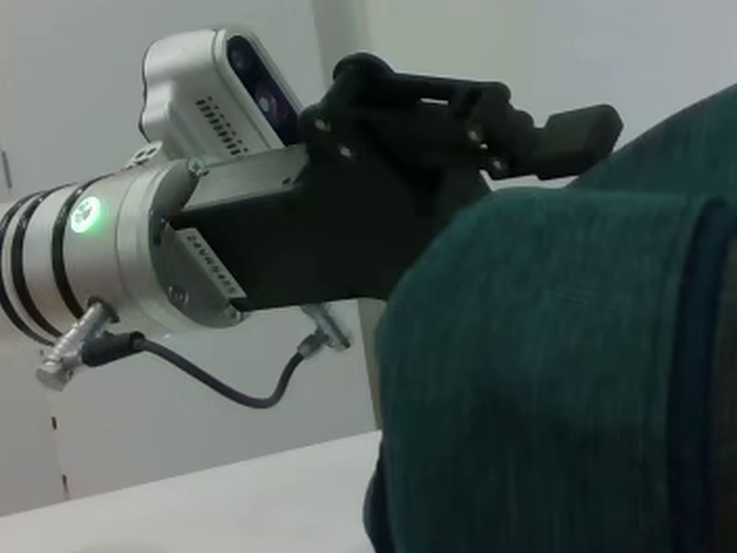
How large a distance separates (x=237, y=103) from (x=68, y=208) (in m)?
0.070

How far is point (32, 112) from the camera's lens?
4.712 feet

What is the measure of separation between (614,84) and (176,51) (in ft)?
1.594

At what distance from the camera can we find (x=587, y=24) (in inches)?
34.28

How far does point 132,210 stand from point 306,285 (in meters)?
0.058

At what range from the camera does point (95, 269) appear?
1.283 ft

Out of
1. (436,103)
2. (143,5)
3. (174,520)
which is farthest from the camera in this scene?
(143,5)

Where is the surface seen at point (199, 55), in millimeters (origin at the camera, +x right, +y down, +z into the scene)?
(-57, -75, 428)

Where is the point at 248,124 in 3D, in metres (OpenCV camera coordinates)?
(-0.042, -0.053, 0.441)

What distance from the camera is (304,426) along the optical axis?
150.7 centimetres

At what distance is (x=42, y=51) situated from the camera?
1417 mm

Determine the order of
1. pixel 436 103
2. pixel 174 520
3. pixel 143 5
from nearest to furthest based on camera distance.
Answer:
pixel 436 103
pixel 174 520
pixel 143 5

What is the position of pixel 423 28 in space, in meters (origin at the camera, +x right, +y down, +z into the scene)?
(0.049, -0.217, 1.105)

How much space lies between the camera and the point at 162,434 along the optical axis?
61.56 inches

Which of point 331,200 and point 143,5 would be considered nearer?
point 331,200

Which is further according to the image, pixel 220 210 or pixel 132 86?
pixel 132 86

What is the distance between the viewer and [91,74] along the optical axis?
4.642 feet

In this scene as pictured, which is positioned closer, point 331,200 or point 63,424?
point 331,200

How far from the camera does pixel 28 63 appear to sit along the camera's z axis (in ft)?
4.668

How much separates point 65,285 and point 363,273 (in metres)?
0.103

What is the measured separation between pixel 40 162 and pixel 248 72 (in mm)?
1067

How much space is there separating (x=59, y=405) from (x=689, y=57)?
3.249 feet

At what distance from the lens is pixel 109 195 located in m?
0.394
